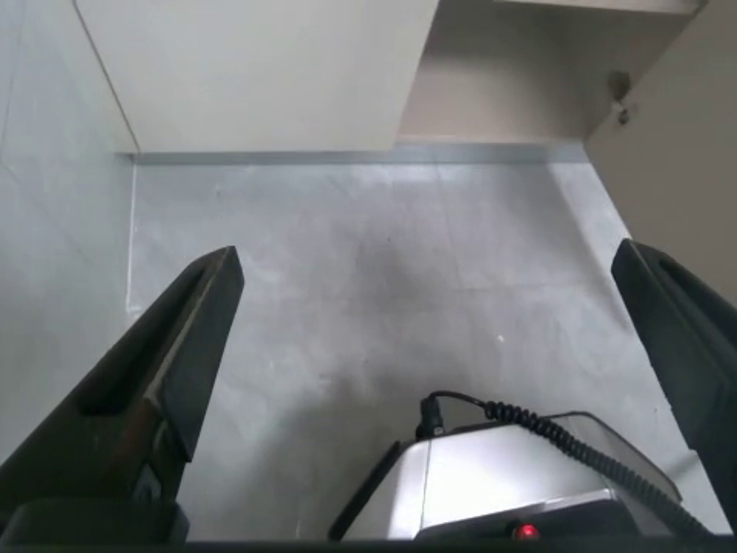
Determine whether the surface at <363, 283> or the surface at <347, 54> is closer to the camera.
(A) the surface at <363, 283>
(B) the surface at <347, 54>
(B)
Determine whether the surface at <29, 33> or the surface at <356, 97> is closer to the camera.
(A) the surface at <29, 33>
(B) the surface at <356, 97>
(A)
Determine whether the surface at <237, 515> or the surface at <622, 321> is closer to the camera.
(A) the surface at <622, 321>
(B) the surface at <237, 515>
(B)
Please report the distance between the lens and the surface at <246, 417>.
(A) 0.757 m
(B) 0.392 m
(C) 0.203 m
(A)
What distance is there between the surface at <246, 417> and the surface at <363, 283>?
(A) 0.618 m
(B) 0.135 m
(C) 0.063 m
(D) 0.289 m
(D)
